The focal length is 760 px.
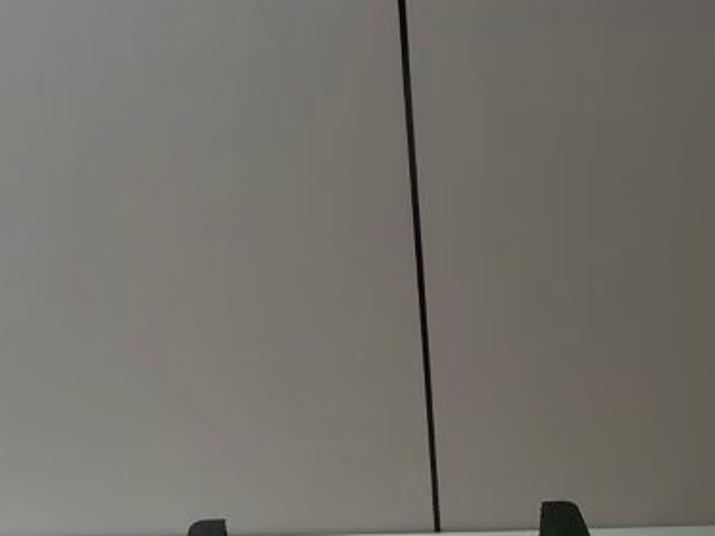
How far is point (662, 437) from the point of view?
1.661ft

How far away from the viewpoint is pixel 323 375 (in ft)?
1.695

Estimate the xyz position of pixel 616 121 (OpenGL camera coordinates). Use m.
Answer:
(0.149, 0.084, -0.438)

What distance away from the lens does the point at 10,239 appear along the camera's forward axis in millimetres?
506

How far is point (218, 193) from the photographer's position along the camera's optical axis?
47.9 cm

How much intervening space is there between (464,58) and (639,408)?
25.7 cm

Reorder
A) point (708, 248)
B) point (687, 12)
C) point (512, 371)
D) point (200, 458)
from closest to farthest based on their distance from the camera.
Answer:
point (687, 12)
point (708, 248)
point (512, 371)
point (200, 458)

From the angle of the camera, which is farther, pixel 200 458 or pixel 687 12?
pixel 200 458

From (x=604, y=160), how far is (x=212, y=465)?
1.132ft

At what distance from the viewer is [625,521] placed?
0.534 metres

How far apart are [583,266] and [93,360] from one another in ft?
1.112

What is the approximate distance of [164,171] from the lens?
47.8 centimetres

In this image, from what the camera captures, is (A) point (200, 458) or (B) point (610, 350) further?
(A) point (200, 458)

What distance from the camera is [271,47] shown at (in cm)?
44.4

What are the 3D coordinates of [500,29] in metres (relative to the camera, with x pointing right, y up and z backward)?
(0.080, 0.132, -0.427)

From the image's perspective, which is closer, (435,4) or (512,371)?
(435,4)

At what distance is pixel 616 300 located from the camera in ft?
1.559

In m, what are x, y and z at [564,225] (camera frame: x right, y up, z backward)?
(0.126, 0.025, -0.462)

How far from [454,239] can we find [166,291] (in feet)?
0.636

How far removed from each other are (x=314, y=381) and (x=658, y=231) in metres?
0.243

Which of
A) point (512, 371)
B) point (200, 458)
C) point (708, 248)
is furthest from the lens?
point (200, 458)

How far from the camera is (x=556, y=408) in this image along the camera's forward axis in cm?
50.7

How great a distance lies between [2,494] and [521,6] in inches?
20.25
